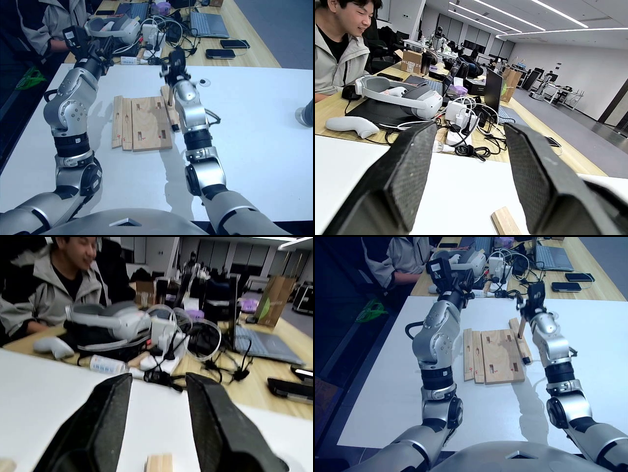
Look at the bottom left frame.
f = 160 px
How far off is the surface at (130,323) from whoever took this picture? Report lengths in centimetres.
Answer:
50.1 centimetres.
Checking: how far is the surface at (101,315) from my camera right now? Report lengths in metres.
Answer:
0.518 metres.
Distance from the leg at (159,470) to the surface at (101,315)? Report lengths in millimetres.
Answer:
447 millimetres.
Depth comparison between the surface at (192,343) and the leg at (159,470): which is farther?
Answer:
The surface at (192,343).
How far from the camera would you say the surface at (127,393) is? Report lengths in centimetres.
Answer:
8.9 centimetres.
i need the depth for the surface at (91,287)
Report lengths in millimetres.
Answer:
910 millimetres.
